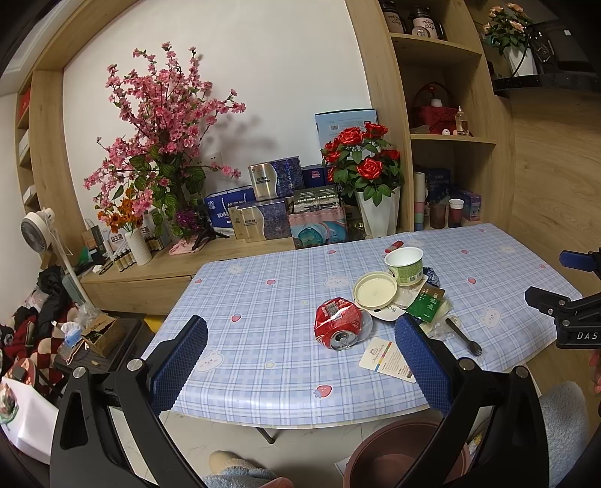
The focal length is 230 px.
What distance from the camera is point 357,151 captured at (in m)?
0.669

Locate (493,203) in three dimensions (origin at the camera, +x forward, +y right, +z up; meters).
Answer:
(0.708, 0.825, 0.195)

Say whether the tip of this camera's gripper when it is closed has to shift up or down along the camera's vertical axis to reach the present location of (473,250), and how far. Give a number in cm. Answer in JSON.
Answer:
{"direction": "up", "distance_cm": 3.3}

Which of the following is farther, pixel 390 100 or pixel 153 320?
pixel 153 320

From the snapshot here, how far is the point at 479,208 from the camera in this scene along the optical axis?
79.6 cm

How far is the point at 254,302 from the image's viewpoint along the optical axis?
589mm

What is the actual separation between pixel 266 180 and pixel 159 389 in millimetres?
943

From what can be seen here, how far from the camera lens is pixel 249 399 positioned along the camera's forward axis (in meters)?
0.334

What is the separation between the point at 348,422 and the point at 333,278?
0.391 m

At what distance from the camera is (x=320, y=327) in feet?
1.435

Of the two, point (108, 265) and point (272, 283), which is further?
point (108, 265)

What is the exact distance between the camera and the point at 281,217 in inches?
38.13

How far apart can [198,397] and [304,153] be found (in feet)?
3.402

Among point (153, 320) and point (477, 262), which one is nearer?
point (477, 262)

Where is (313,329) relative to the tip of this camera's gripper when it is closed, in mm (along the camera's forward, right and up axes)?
(341, 30, -136)

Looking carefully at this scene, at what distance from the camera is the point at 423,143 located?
92.0 cm

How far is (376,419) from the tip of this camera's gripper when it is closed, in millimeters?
314

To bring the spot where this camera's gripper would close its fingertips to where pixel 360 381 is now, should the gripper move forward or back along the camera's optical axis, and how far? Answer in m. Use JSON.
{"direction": "forward", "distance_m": 0.204}

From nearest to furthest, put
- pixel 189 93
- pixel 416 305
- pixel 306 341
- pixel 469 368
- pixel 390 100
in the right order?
pixel 469 368
pixel 416 305
pixel 306 341
pixel 390 100
pixel 189 93

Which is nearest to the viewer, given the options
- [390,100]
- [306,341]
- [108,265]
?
[306,341]

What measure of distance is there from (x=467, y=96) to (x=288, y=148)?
90.3 cm

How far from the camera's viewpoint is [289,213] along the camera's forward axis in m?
0.833

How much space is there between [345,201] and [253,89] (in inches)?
27.99

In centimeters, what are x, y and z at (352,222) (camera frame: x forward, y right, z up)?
(98.7, 23.2, 11.7)

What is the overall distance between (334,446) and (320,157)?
3.948 feet

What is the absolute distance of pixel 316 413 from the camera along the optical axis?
0.999 ft

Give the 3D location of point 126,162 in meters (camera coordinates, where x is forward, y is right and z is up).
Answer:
(0.792, -0.794, 0.403)
